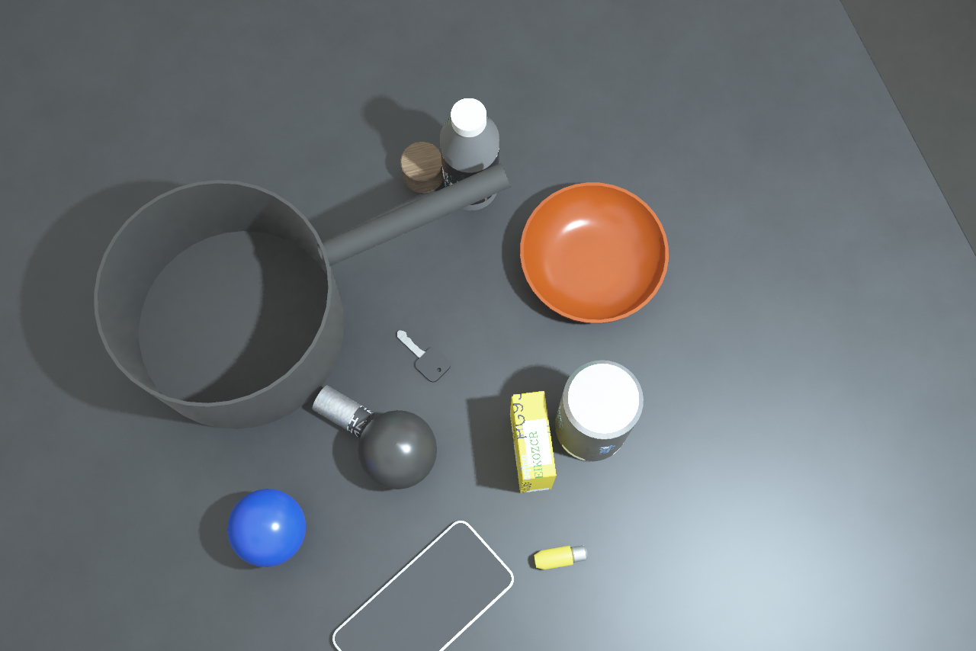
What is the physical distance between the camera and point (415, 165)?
111.0 cm

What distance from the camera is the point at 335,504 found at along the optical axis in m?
1.055

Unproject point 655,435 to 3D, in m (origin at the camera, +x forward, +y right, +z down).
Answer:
(1.072, 0.153, 0.101)

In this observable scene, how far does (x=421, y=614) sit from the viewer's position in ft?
3.351

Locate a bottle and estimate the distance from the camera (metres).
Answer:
(468, 145), 1.009 metres

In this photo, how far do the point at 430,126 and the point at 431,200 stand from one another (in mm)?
187

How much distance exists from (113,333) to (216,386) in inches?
4.34

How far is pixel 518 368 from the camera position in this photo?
3.574 ft

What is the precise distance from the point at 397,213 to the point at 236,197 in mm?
155

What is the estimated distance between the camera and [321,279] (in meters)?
1.108

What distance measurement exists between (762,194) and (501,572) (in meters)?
0.440

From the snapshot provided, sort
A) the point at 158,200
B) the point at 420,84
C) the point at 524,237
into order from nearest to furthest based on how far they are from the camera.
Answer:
the point at 158,200
the point at 524,237
the point at 420,84

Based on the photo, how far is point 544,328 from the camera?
43.29 inches

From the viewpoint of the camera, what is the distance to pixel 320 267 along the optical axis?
1.112m

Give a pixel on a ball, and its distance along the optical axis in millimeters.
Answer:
(266, 527), 984 millimeters

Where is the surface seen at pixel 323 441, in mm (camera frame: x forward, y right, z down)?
(1071, -150, 106)

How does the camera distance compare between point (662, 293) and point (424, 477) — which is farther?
point (662, 293)

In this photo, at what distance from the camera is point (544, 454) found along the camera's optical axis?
0.982m
